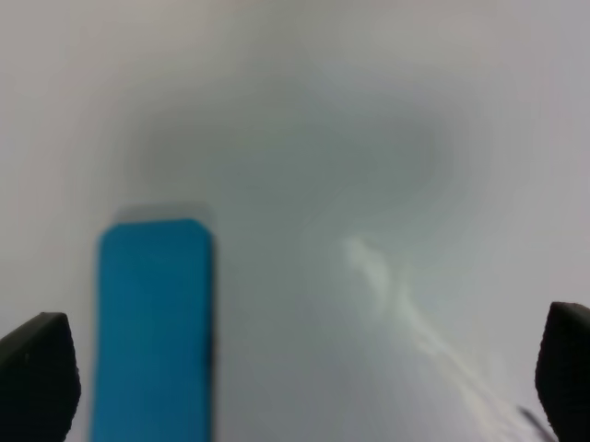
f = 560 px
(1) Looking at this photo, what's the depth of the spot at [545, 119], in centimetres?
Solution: 28.9
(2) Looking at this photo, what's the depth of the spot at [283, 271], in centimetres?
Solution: 27.2
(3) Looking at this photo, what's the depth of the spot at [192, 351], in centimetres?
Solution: 26.4
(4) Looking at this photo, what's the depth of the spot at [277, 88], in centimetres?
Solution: 29.8
